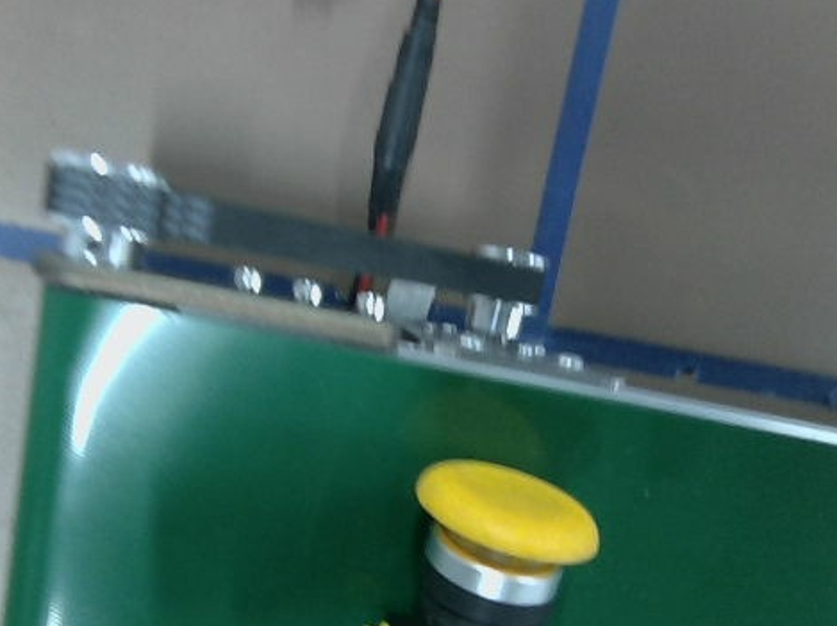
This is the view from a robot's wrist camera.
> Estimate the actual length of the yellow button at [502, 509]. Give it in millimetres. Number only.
42
